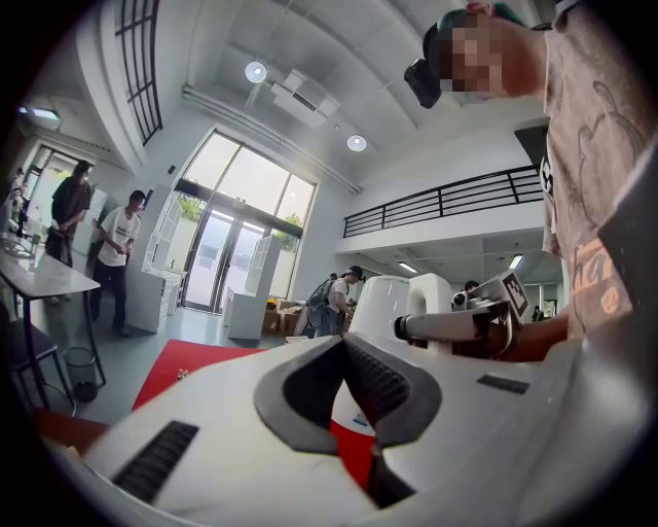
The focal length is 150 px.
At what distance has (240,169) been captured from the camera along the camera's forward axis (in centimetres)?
297.8

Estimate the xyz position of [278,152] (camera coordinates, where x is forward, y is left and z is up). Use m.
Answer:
(3.245, 1.402, 2.644)

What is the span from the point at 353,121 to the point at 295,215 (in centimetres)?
284.7

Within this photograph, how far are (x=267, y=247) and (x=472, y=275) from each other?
5988 mm

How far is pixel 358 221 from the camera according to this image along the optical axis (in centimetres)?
422.0

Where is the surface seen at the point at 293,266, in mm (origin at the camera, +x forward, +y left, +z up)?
(3716, 1016, -145)

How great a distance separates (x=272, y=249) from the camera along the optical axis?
2.475m

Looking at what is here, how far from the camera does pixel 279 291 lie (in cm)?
347.5

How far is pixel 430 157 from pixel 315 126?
2.734 meters

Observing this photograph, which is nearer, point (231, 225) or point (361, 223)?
point (231, 225)

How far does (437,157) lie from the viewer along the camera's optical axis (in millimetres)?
2683

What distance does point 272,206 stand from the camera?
345.4cm

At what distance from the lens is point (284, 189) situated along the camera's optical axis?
3.615 metres

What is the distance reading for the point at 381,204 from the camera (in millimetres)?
3673

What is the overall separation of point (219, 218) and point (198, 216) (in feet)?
1.433

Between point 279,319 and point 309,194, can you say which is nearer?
point 279,319

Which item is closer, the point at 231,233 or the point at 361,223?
the point at 231,233

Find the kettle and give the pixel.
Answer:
[412, 304]
